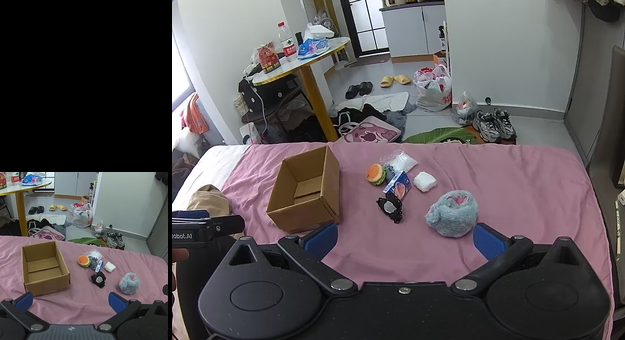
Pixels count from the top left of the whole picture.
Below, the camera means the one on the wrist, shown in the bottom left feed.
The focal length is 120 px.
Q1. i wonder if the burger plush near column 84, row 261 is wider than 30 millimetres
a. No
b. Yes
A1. b

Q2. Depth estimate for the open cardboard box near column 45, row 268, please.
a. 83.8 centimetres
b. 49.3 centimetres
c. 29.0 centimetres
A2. b

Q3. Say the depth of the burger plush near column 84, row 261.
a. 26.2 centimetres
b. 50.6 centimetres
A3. b

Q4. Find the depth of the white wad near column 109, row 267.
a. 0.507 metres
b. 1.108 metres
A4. a

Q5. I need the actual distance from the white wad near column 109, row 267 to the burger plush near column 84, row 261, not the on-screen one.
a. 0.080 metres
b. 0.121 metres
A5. b

